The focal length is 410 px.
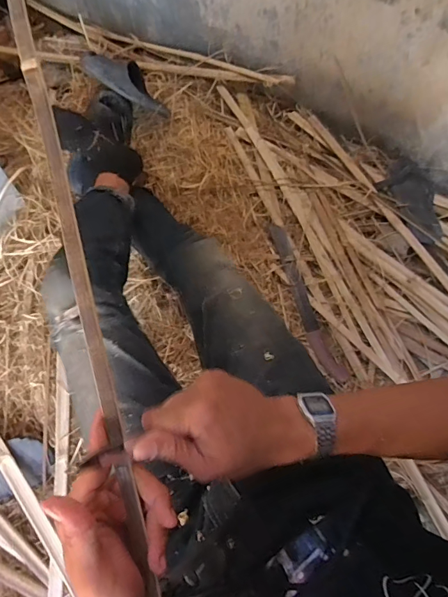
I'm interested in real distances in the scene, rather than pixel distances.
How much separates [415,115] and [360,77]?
0.555ft

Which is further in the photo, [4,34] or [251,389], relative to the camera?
[4,34]

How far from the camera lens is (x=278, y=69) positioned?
1.130 m

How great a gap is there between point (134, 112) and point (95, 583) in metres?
1.086

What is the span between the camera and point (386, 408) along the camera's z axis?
39.4 cm

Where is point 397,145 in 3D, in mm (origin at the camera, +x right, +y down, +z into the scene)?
(466, -411, 1109)

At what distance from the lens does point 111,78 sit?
102.9cm

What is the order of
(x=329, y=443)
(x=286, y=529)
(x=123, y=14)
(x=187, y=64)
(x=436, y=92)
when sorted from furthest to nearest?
(x=123, y=14) → (x=187, y=64) → (x=436, y=92) → (x=286, y=529) → (x=329, y=443)

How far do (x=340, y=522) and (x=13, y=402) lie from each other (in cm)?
74.3

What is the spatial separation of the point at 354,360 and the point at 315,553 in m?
0.578

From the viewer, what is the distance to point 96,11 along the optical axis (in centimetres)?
136.8

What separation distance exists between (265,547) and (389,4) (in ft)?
3.391

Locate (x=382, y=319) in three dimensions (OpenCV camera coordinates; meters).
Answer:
(0.374, 0.049, 0.978)

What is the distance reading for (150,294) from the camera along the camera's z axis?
99.8 centimetres

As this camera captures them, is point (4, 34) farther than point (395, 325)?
Yes

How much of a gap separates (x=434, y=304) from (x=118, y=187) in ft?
2.589

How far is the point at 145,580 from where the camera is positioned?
309 millimetres

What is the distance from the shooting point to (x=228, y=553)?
0.419 m

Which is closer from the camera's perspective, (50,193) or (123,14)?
(50,193)

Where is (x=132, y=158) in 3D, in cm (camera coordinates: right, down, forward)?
(-22.4, -34.3, 101.7)

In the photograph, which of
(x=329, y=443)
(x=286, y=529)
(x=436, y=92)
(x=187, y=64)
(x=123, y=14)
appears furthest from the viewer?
(x=123, y=14)

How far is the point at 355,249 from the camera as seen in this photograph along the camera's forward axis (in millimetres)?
1026

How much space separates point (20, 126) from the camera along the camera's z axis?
1.032 metres
